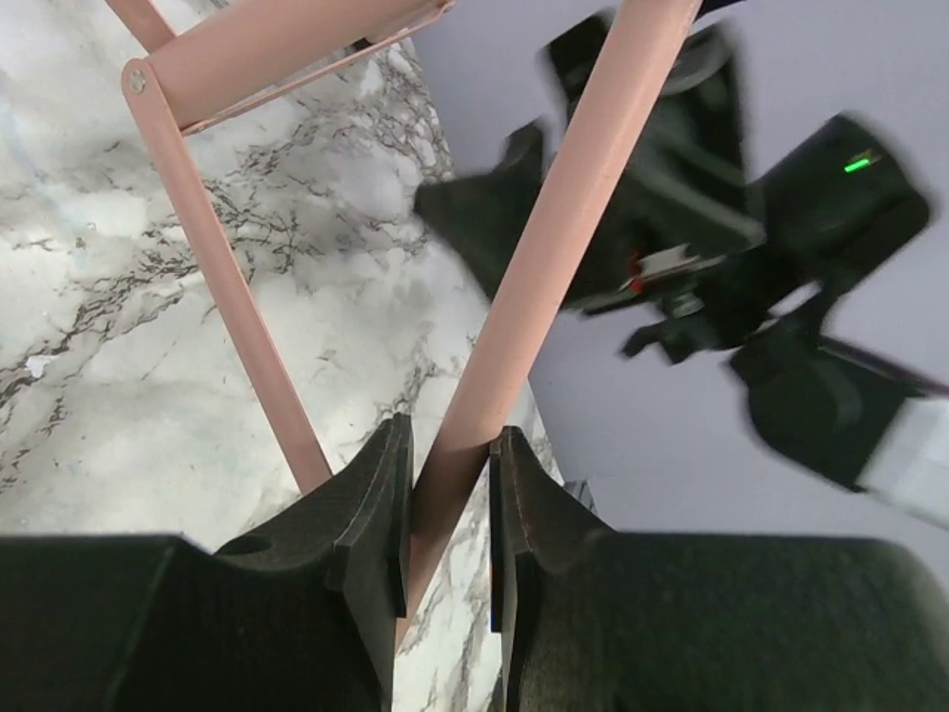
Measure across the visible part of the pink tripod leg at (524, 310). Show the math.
Physical span ≈ 1.3 cm
Edges: (495, 297), (551, 323)
Apparent span = √((551 - 495)² + (323 - 297)²) = 62 px
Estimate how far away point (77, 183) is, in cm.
19.8
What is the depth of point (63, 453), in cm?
17.9
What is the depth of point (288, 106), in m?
0.308
